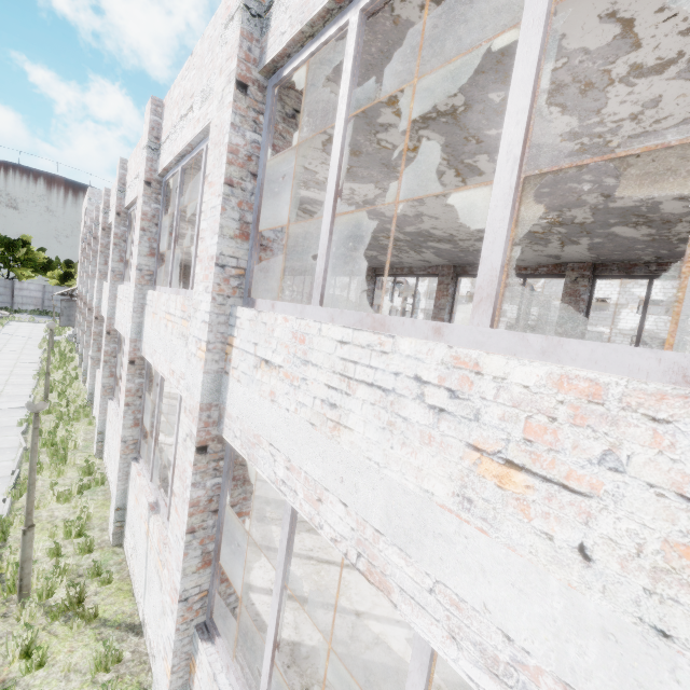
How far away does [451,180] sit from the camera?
571cm

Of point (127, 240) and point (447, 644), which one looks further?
point (127, 240)

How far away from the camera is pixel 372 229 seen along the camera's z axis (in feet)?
31.3

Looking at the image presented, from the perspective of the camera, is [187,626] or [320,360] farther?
[187,626]

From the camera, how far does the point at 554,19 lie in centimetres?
262

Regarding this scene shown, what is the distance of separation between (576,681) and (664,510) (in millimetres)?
643

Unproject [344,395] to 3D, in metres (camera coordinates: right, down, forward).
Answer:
(0.00, 0.30, 2.04)

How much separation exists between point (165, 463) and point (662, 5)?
10516 millimetres

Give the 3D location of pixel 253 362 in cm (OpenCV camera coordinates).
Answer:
(-79, 15, 299)

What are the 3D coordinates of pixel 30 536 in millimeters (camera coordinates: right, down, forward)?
(-5128, 3122, 5629)

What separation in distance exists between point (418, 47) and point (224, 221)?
2.34m

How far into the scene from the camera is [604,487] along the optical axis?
107cm

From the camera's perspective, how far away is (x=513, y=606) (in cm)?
125

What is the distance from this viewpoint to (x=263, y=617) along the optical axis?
4.76m

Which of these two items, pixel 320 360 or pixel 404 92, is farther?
pixel 404 92

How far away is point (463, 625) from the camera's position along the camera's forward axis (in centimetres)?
140

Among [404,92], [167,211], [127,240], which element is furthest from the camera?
[127,240]

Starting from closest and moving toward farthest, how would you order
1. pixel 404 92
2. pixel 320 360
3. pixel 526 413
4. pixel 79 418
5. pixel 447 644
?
pixel 526 413 → pixel 447 644 → pixel 320 360 → pixel 404 92 → pixel 79 418

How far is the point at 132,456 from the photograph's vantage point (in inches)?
284

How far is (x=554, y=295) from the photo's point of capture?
1115 inches

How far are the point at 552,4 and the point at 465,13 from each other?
68.2 inches

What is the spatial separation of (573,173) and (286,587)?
610 centimetres

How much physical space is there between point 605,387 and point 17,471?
505 inches
